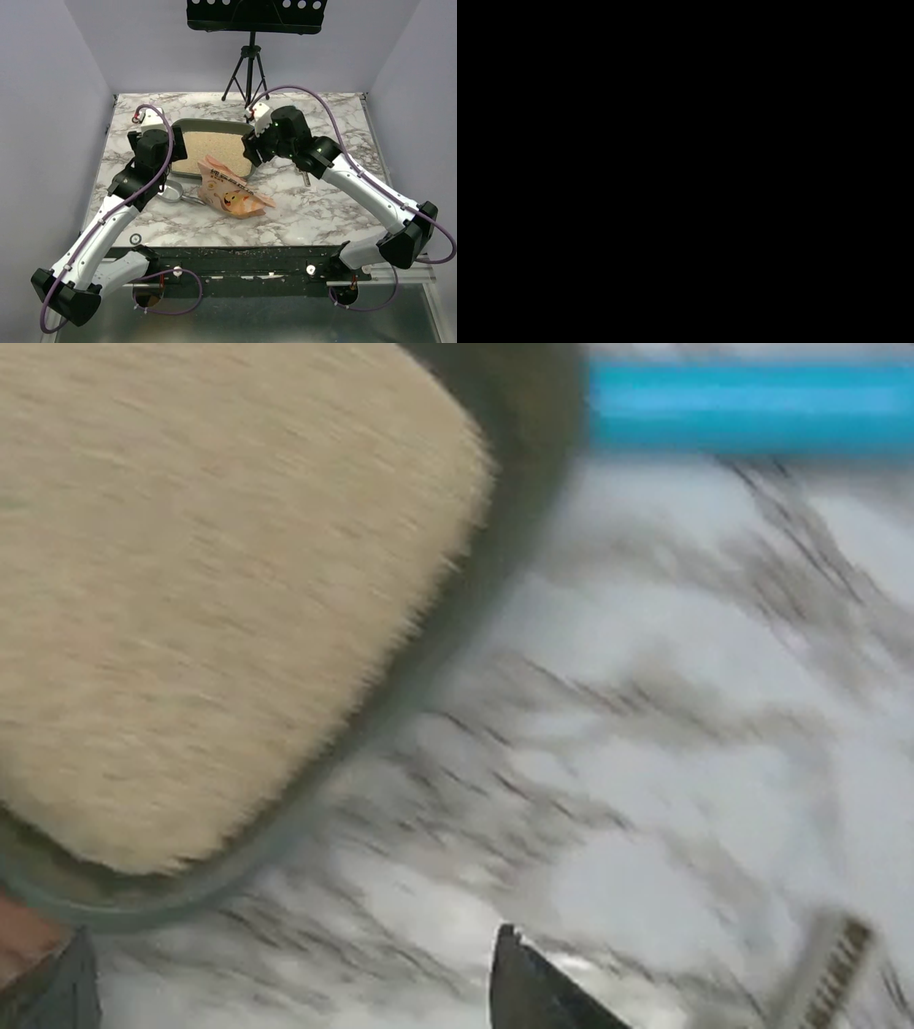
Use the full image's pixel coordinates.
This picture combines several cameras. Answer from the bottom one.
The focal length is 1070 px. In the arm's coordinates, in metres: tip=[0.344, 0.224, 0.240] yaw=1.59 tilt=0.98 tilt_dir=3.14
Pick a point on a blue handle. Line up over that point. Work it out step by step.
Blue handle: pixel (872, 403)
Where the gripper would land: (303, 949)
Gap right in the image ~ 0.199 m
Gap up in the image ~ 0.185 m
Image right, in the arm's axes = (cos(yaw), sin(yaw)) = (cos(1.59), sin(1.59)) = (-0.019, 1.000)
Image up, in the arm's axes = (-sin(yaw), cos(yaw)) = (-1.000, -0.019)
Move = gap right * image right + gap up * image up = 0.199 * (-0.019, 1.000) + 0.185 * (-1.000, -0.019) = (-0.189, 0.195) m
Goal = tip + move = (0.344, 0.224) + (-0.189, 0.195) = (0.155, 0.419) m
Distance to move = sqrt((-0.189)**2 + 0.195**2) = 0.272 m
Lined up already (within 0.02 m)? 0.272 >= 0.02, so no
